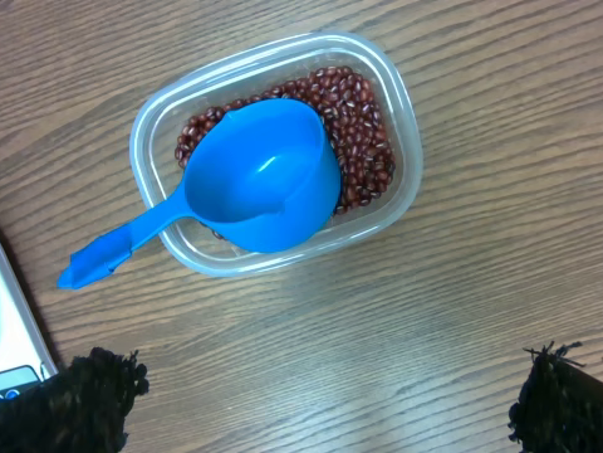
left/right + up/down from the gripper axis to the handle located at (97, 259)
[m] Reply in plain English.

To center the handle located at (97, 259) on the tool axis, the gripper moves 0.130 m left and 0.040 m down.

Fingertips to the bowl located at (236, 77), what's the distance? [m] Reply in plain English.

From the fingertips, the distance to the bowl located at (236, 77) comes to 0.186 m.

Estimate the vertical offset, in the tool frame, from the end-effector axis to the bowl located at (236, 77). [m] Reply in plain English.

In gripper coordinates, the vertical correction needed to align with the bowl located at (236, 77) is 0.051 m up.

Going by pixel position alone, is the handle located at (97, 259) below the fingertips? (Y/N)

N.

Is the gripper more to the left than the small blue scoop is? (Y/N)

N

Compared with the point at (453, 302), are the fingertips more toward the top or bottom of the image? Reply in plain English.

The fingertips are nearer the bottom of the image than the point at (453, 302).

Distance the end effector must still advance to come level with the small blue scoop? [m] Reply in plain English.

Ignoring sideways offset, the small blue scoop is ahead of the fingertips along the tool axis by 0.180 m.

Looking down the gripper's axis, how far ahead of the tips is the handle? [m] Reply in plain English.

For the fingertips to be even with the handle, the arm must advance 0.123 m.

